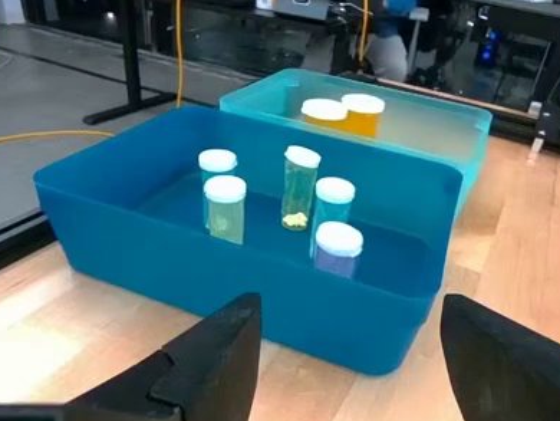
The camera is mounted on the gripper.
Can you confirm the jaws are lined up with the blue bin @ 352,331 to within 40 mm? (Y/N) N
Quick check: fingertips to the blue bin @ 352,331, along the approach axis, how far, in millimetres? 124
